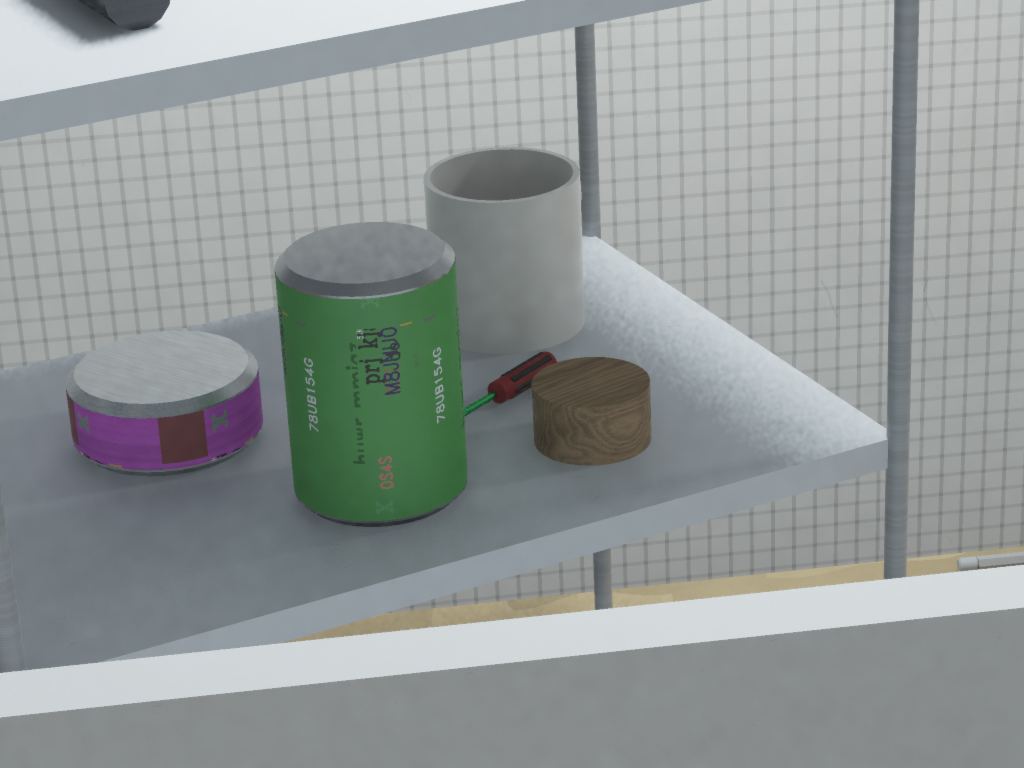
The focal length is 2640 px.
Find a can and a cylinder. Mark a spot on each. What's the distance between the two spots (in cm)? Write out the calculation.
Can: at (372, 372), depth ≈ 106.2 cm
Cylinder: at (591, 411), depth ≈ 112.7 cm
Gap in the image plane ≈ 9.2 cm
Depth gap = 112.7 − 106.2 = 6.5 cm
Distance = √(gap in the image plane² + depth gap²) = √(9.2² + 6.5²) = 11.3 cm
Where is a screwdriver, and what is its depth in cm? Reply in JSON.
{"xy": [513, 381], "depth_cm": 119.7}
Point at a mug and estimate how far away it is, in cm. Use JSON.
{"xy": [511, 245], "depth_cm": 122.4}
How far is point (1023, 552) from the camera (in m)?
1.529
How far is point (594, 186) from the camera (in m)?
1.364
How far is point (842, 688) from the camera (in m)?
0.635
